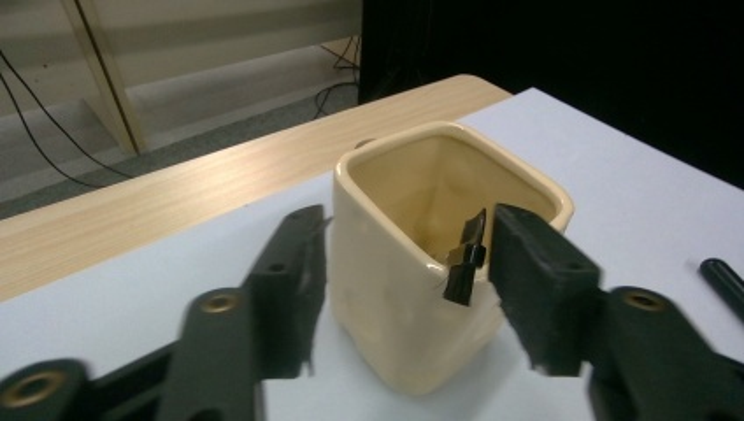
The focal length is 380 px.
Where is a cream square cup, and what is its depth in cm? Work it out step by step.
Location: (432, 172)
Edges: (355, 342), (487, 141)
Size in pixels = √((487 - 355)² + (342 - 141)²) = 240 px
Physical size ≈ 12.2 cm
Distance = focal length × physical size / size in pixels = 380 × 12.2 / 240 = 19.3 cm
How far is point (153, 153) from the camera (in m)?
1.367
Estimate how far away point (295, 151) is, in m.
0.374
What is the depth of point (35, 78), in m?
1.003
